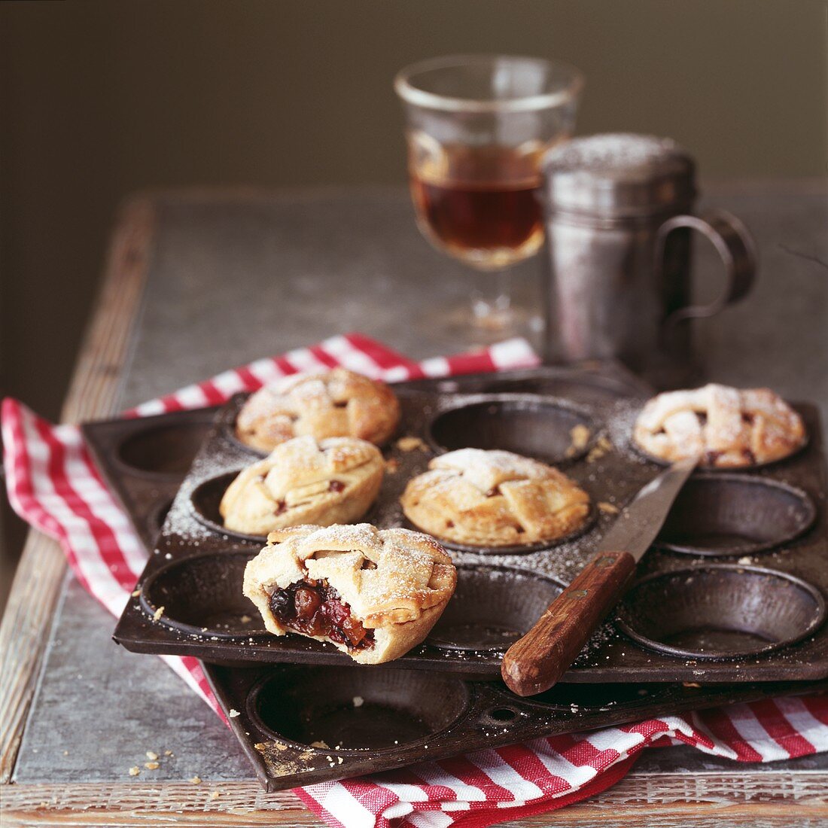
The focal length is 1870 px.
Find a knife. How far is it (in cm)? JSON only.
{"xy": [593, 588], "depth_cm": 61.7}
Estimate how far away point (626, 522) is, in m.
0.684
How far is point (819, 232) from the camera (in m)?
1.118
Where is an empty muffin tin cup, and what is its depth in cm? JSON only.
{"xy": [354, 706], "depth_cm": 64.2}
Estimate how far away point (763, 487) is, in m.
0.720
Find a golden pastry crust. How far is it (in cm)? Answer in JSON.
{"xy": [357, 581], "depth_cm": 60.8}
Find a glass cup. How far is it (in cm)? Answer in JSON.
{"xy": [483, 162], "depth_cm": 93.8}
